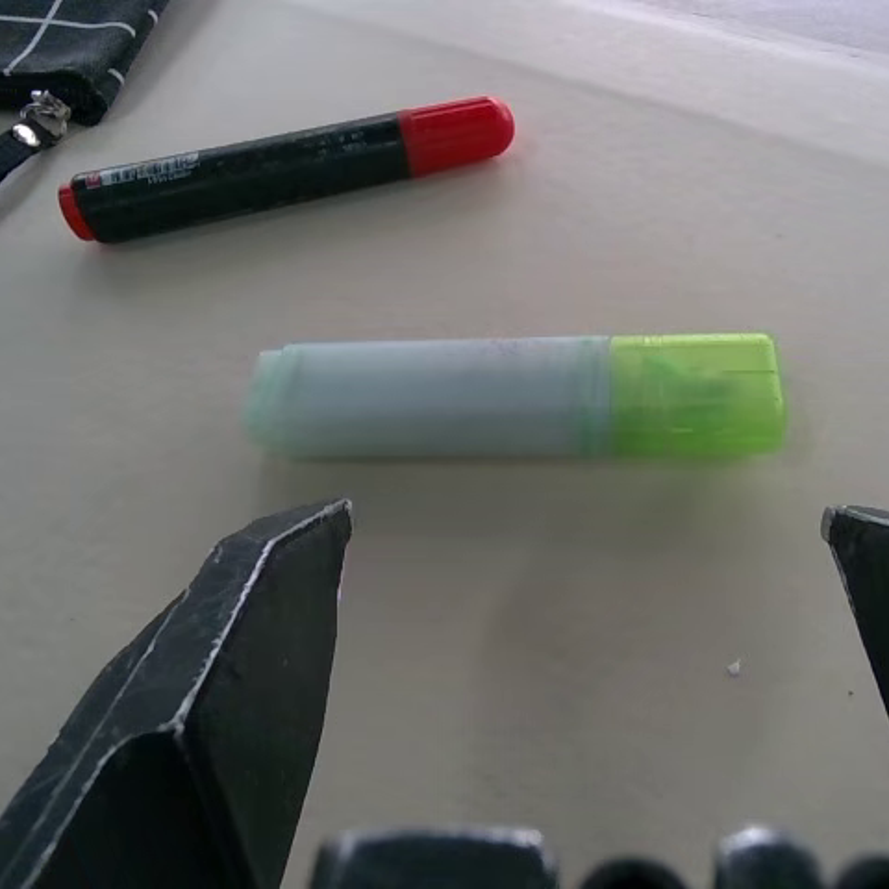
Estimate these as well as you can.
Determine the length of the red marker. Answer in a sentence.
Physically, the red marker is about 11.4cm in length.
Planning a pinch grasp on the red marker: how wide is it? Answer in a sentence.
In reality, the red marker is 1.7cm wide.
